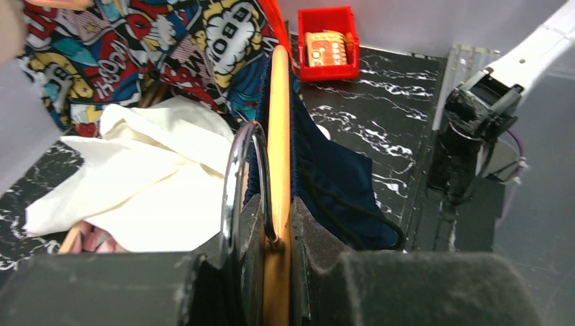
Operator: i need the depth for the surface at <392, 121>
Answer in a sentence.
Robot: The surface at <392, 121> lies at roughly 56.8 cm from the camera.
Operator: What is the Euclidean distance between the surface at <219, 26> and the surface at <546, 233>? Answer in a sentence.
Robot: Measured in 3D, the distance from the surface at <219, 26> to the surface at <546, 233> is 56.9 cm.
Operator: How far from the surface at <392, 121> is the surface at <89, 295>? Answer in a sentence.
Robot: The Euclidean distance from the surface at <89, 295> to the surface at <392, 121> measures 59.4 cm.
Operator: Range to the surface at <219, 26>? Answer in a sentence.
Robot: The surface at <219, 26> is at a depth of 41.9 cm.
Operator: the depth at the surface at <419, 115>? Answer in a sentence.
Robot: From the viewpoint of this photo, the surface at <419, 115> is 57.0 cm away.
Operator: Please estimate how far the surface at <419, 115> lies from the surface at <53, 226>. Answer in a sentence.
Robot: The actual distance between the surface at <419, 115> and the surface at <53, 226> is close to 67.0 cm.
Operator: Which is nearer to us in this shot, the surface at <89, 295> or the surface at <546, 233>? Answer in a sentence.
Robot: Between the surface at <89, 295> and the surface at <546, 233>, the lens is nearest to the surface at <89, 295>.
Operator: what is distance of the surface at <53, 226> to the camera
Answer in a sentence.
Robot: The photo places the surface at <53, 226> at a depth of 46.2 cm.
